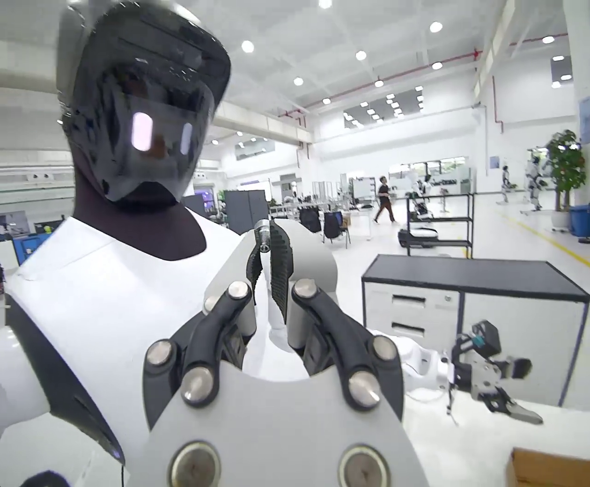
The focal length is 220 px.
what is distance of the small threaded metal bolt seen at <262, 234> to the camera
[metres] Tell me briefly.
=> Looks like 0.12 m.
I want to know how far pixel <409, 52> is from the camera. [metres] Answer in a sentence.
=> I'd say 4.54 m.
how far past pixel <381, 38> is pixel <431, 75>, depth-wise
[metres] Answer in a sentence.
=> The gap is 1.22 m.
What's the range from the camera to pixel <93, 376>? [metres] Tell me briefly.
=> 0.18 m, roughly.
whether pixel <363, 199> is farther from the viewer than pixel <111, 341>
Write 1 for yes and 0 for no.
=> 1
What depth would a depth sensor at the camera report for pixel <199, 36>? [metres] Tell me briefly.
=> Roughly 0.20 m from the viewpoint.
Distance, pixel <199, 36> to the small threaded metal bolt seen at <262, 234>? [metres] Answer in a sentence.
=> They're about 0.21 m apart.
